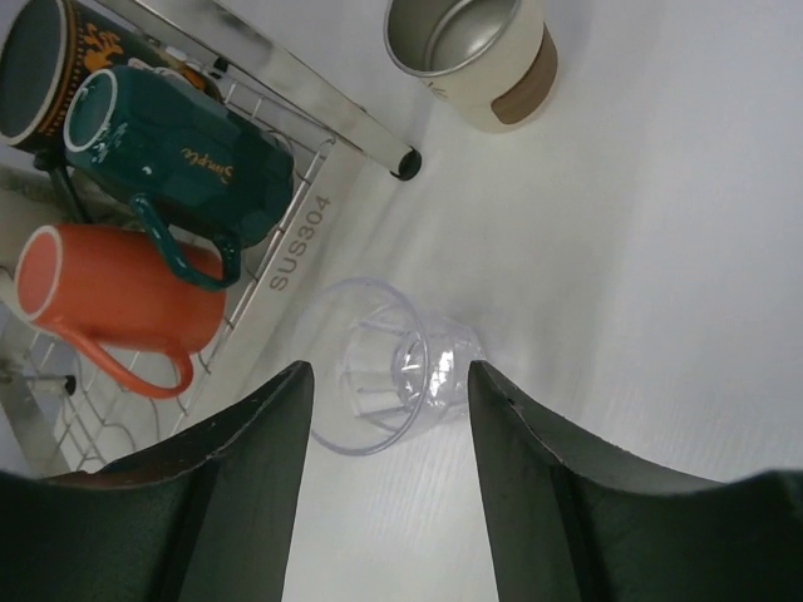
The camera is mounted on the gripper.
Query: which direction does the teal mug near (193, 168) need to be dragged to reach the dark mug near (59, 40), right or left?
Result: left
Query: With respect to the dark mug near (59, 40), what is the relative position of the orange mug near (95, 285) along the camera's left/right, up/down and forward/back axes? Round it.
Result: right: 2cm; down: 14cm; back: 0cm
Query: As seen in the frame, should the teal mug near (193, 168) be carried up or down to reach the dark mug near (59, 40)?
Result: up
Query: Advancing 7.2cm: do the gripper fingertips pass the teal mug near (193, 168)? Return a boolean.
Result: false
